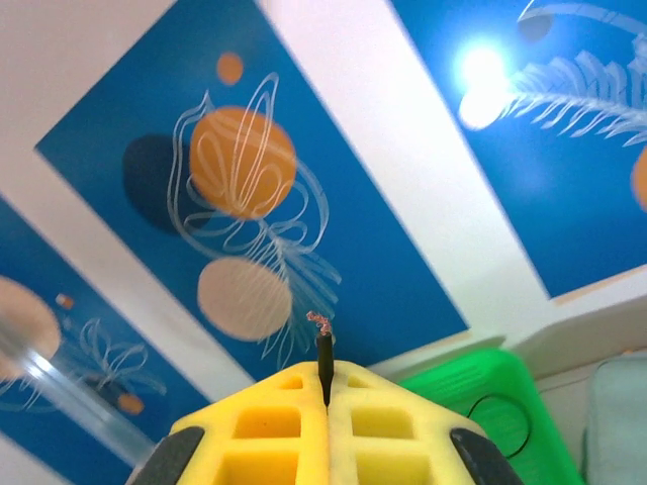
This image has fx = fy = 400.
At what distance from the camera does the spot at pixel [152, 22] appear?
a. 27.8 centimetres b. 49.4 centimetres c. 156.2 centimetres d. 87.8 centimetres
b
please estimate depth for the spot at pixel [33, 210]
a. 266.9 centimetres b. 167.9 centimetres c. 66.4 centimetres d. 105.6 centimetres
c
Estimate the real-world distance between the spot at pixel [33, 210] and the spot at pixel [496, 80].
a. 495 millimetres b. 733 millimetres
b
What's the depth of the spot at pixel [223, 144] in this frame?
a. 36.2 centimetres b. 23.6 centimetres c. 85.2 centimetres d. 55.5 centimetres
d
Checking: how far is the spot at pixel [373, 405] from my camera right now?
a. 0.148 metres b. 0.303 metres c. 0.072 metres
c
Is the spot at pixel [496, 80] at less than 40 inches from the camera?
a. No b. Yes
b
